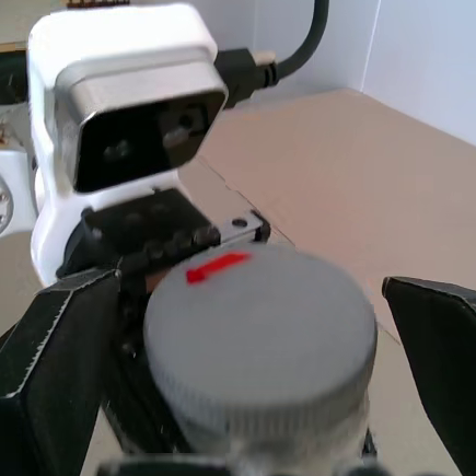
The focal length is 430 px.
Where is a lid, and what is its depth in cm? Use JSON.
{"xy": [258, 337], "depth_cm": 8.5}
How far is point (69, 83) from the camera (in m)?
0.094
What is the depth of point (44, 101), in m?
0.105
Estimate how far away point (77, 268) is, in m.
0.144
